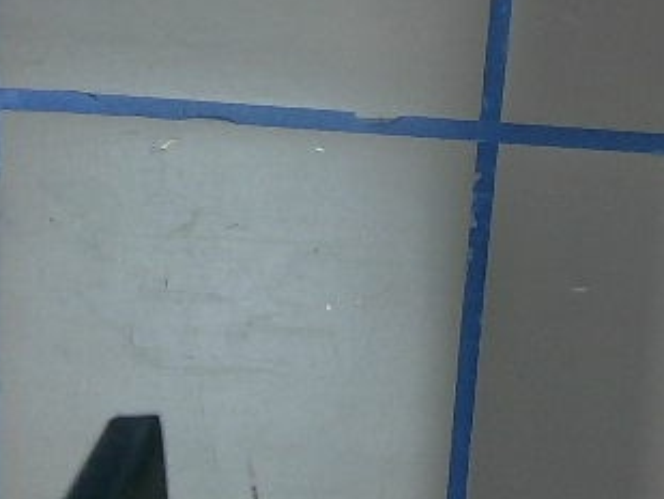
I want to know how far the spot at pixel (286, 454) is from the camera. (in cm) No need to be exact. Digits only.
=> 50
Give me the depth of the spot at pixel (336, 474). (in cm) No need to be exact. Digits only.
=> 50
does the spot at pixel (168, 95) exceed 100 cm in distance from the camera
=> no
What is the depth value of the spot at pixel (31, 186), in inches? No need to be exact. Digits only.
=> 19
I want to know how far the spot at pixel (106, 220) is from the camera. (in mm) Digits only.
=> 485
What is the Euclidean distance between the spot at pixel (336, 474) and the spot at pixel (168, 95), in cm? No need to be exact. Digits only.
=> 20
